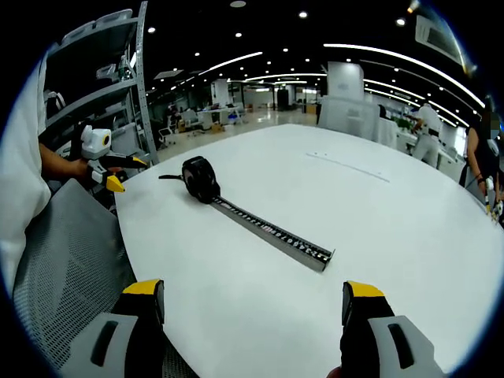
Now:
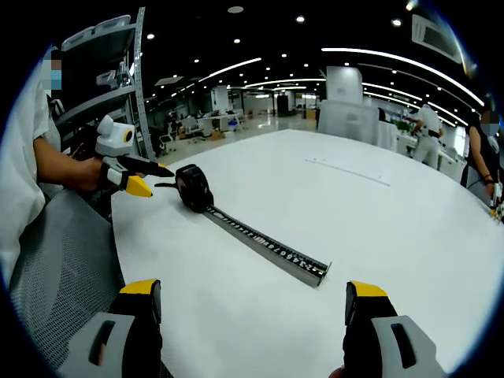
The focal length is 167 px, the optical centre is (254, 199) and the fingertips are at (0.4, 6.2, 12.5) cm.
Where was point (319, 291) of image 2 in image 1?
[323, 276]
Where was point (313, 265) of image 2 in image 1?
[318, 252]
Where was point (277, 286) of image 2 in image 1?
[282, 273]
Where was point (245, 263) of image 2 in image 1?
[253, 250]
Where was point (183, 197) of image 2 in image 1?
[190, 188]
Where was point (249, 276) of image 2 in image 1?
[257, 262]
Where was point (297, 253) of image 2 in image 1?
[303, 240]
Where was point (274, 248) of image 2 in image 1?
[281, 236]
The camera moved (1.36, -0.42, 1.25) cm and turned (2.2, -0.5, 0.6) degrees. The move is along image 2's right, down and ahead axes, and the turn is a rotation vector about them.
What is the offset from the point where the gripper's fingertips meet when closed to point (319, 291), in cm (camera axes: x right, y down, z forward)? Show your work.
Same point in image 1: (323, 276)
Lens distortion: too large to triangulate
Depth by eye ≈ 16.1 cm
Right of the camera ≈ 7.5 cm
Down from the camera ≈ 10.6 cm
Offset = (right, down, depth) - fingertips = (7.5, 10.6, 16.1) - (0.4, 6.2, 12.5) = (7.1, 4.4, 3.6) cm
Between the fingers? no
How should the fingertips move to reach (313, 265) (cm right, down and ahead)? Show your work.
Same point in image 1: (318, 252)
Lens distortion: small
Corrected for the turn = (318, 252) rotated by (-2.2, 0.5, -0.6) degrees = (321, 259)
Disparity in x = 321 - 313 = 8 px, too small to triangulate
Depth by eye ≈ 18.0 cm
Right of the camera ≈ 7.0 cm
Down from the camera ≈ 7.8 cm
Offset = (right, down, depth) - fingertips = (7.0, 7.8, 18.0) - (0.4, 6.2, 12.5) = (6.6, 1.6, 5.5) cm
Between the fingers? no
